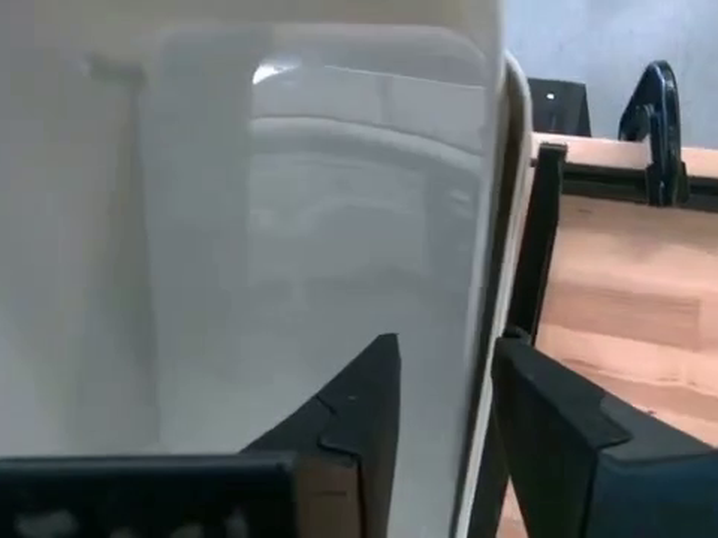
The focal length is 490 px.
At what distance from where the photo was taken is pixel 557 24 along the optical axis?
3.572ft

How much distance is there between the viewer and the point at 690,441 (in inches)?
2.31

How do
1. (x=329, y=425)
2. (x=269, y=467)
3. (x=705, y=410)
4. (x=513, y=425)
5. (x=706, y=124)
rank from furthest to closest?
(x=706, y=124)
(x=705, y=410)
(x=513, y=425)
(x=329, y=425)
(x=269, y=467)

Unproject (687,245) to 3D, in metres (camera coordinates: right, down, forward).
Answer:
(0.233, -0.017, 0.324)

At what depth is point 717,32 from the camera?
983 mm

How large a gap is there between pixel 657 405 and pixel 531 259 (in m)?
0.218

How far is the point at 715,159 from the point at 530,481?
0.332 meters

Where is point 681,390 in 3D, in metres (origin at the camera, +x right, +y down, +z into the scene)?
(0.228, 0.086, 0.322)

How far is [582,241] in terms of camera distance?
0.348 metres

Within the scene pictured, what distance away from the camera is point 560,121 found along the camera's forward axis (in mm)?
617

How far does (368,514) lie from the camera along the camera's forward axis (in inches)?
2.51

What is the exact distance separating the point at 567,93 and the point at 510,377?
0.672 m

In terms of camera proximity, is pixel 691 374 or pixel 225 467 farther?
pixel 691 374

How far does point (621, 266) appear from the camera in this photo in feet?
1.111

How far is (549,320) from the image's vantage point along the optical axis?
353mm

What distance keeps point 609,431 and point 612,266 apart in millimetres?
320

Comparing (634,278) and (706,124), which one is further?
(706,124)
